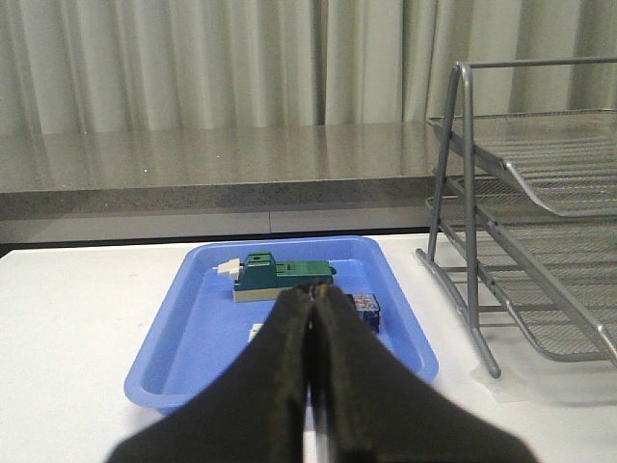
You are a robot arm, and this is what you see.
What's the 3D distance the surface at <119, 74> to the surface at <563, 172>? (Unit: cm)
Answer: 114.9
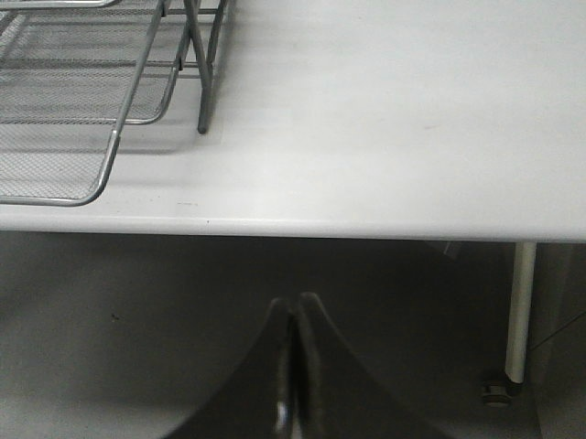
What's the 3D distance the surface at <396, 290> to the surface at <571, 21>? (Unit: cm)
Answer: 74.1
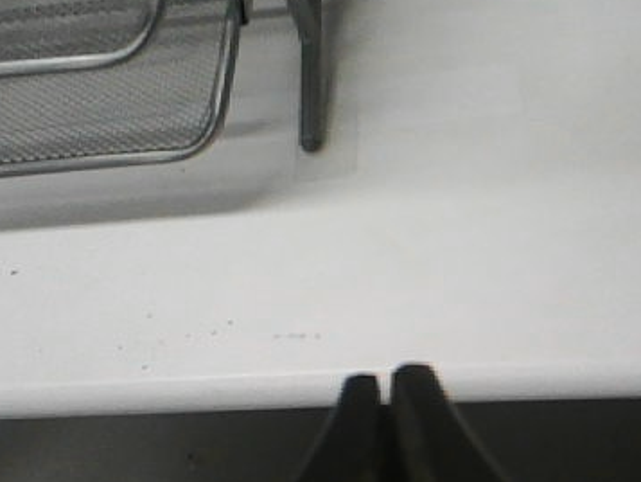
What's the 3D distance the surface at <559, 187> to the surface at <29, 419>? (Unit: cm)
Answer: 25.0
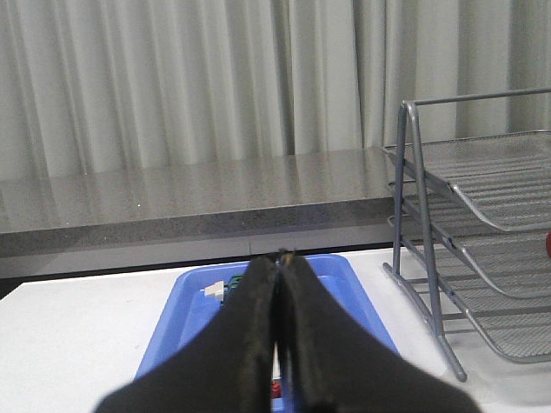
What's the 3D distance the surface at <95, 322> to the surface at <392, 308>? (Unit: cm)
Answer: 41.2
